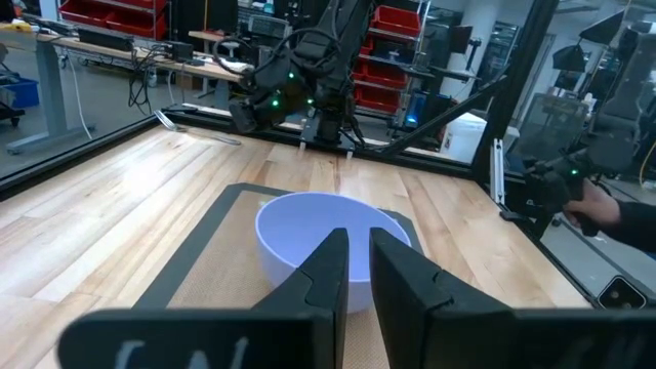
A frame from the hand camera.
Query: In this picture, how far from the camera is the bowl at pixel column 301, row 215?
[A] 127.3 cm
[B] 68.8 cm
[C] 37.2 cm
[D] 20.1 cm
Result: [C] 37.2 cm
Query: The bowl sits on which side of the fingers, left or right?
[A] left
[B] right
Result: [A] left
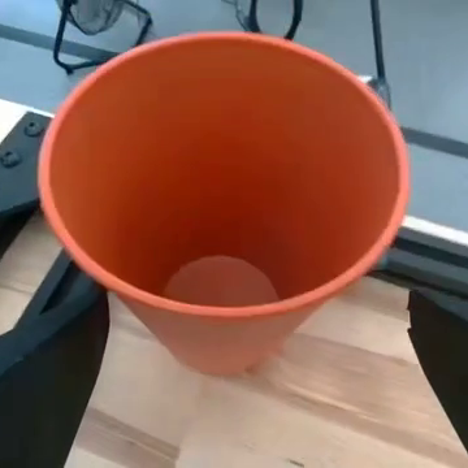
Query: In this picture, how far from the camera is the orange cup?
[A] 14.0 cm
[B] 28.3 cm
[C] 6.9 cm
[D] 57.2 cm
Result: [A] 14.0 cm
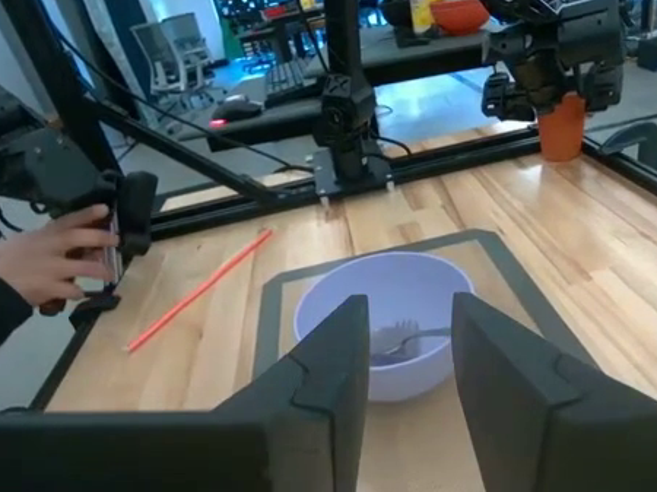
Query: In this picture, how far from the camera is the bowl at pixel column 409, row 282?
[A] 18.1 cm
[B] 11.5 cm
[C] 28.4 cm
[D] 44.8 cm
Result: [D] 44.8 cm
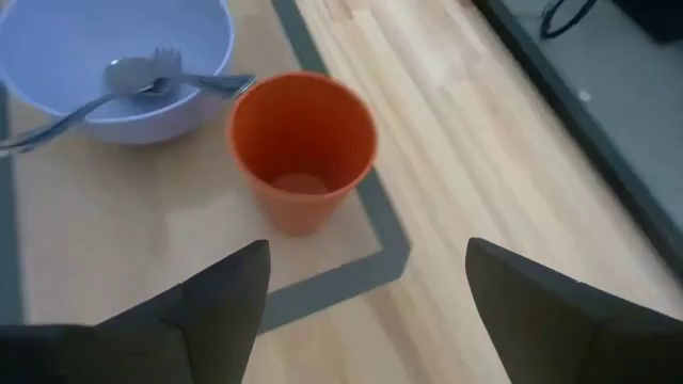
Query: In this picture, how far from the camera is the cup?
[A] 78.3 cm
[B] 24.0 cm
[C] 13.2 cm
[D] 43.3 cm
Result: [B] 24.0 cm
